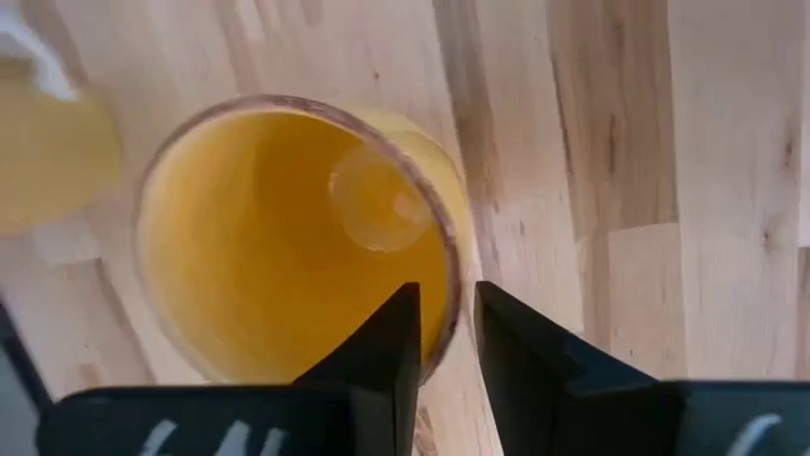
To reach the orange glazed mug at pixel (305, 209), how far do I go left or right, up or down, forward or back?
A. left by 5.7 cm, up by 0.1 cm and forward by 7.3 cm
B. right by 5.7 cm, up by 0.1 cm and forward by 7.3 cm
A.
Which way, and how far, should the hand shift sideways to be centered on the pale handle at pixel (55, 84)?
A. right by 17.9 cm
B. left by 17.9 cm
B.
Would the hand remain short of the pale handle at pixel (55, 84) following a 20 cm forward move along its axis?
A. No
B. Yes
A.
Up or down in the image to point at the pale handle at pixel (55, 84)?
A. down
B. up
B.
